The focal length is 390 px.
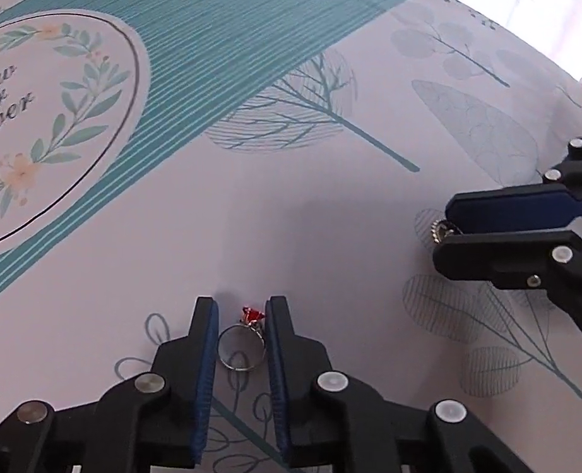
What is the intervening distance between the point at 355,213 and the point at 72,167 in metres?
0.128

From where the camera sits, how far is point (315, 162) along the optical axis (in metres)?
0.171

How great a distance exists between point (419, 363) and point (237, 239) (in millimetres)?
85

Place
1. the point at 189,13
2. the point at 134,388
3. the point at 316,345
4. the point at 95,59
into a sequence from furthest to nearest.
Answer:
the point at 189,13 → the point at 95,59 → the point at 316,345 → the point at 134,388

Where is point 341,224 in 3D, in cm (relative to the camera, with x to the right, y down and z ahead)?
(2.1, -0.5, 15.8)

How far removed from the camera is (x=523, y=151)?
19.6cm

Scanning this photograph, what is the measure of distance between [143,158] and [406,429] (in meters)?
0.147

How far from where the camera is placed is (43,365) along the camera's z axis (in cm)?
11.5

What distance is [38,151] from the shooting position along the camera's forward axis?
0.155m

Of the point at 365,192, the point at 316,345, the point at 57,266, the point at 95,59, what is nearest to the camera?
the point at 316,345

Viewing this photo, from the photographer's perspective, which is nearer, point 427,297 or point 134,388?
point 134,388

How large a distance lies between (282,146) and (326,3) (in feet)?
0.475

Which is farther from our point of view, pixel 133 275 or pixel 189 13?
pixel 189 13

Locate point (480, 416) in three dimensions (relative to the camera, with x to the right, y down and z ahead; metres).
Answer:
(0.075, 0.071, 0.128)

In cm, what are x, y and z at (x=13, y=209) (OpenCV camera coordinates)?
(-12.2, -1.0, 14.0)

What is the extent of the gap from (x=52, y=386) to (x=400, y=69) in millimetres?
238

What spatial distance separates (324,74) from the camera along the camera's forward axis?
20.1 centimetres

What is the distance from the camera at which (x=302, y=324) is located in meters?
0.137

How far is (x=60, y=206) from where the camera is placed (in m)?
0.144

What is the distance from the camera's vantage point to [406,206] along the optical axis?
6.55 inches

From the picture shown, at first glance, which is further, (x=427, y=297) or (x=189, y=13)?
(x=189, y=13)

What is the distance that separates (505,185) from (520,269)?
84 mm

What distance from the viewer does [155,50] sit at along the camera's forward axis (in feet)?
0.645
